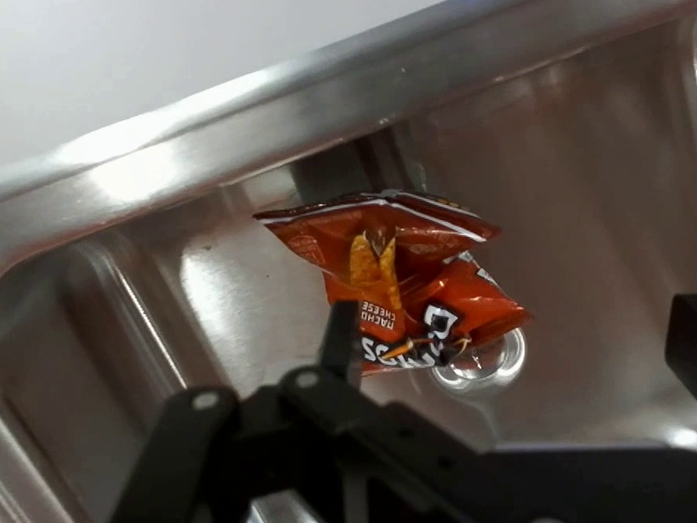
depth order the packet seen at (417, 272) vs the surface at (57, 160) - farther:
The packet seen at (417, 272).
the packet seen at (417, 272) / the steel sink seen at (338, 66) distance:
143 mm.
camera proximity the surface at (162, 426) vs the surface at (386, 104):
The surface at (162, 426).
